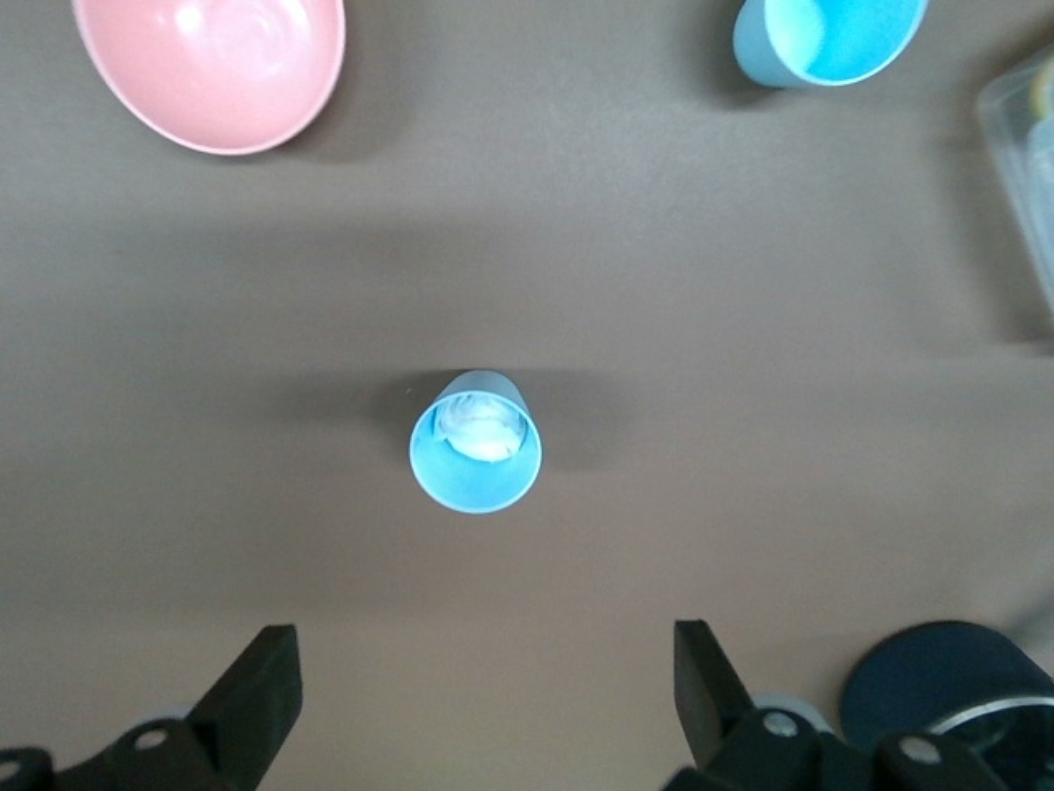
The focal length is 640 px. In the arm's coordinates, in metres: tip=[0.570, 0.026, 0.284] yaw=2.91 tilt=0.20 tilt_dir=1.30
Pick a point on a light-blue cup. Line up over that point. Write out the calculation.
Light-blue cup: at (799, 28)
Spot straight below the gripper: (513, 357)
Gap right in the picture ≈ 0.169 m
Gap up in the picture ≈ 0.198 m
Picture right, in the arm's axes = (cos(yaw), sin(yaw)) = (cos(2.91), sin(2.91)) = (-0.973, 0.230)
Picture up, in the arm's axes = (-sin(yaw), cos(yaw)) = (-0.230, -0.973)
Move = gap right · picture right + gap up · picture up = 0.169 · (-0.973, 0.230) + 0.198 · (-0.230, -0.973) = (-0.210, -0.154) m
Goal = tip + move = (0.570, 0.026) + (-0.210, -0.154) = (0.360, -0.128) m
Distance to move = √((-0.210)² + (-0.154)²) = 0.260 m
Lined up before moving (within 0.02 m)? 0.260 ≥ 0.02, so no
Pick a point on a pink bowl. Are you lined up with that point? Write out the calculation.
Pink bowl: at (224, 74)
Spot straight below the gripper: (513, 357)
Gap right in the picture ≈ -0.166 m
Gap up in the picture ≈ 0.175 m
Picture right, in the arm's axes = (cos(yaw), sin(yaw)) = (cos(2.91), sin(2.91)) = (-0.973, 0.230)
Picture up, in the arm's axes = (-sin(yaw), cos(yaw)) = (-0.230, -0.973)
Move = gap right · picture right + gap up · picture up = -0.166 · (-0.973, 0.230) + 0.175 · (-0.230, -0.973) = (0.121, -0.208) m
Goal = tip + move = (0.570, 0.026) + (0.121, -0.208) = (0.691, -0.182) m
Distance to move = √(0.121² + (-0.208)²) = 0.241 m
Lined up (within 0.02 m)? 0.241 ≥ 0.02, so no
